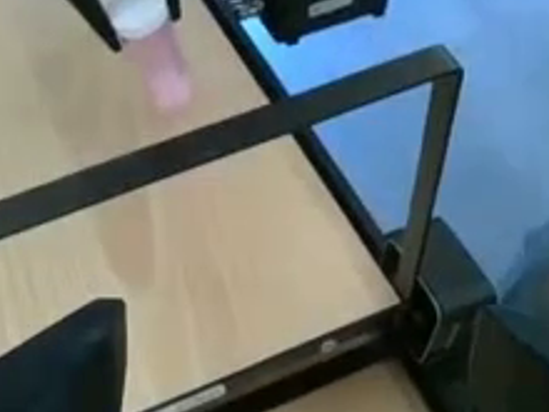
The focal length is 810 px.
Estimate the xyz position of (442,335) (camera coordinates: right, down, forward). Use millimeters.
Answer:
(67, 52, 330)

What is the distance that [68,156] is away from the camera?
1.293ft

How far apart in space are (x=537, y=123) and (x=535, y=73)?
152 millimetres

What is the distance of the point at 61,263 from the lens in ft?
1.156

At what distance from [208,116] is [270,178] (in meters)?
0.053

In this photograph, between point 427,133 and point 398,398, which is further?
point 398,398

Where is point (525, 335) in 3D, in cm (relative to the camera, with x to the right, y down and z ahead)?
(2.8, 1.5, 9.2)

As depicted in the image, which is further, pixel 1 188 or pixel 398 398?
pixel 1 188

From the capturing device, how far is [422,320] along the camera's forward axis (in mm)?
338

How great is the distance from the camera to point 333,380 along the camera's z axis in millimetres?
363

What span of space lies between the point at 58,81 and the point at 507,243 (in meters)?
1.145

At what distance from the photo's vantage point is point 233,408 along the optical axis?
0.354 meters

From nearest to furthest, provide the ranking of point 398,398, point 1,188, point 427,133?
point 427,133 < point 398,398 < point 1,188

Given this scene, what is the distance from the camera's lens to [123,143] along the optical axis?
15.70 inches

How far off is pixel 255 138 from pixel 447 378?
0.608 feet

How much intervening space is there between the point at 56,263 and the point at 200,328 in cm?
7.5

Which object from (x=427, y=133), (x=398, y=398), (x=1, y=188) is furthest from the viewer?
(x=1, y=188)

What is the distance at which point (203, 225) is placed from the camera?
14.26 inches

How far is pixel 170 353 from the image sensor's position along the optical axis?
0.321 m

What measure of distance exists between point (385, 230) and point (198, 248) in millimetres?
85

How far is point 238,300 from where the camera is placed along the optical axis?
0.336m

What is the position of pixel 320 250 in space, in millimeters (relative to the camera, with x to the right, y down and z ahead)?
(19, 19, 351)

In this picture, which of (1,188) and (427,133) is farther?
(1,188)
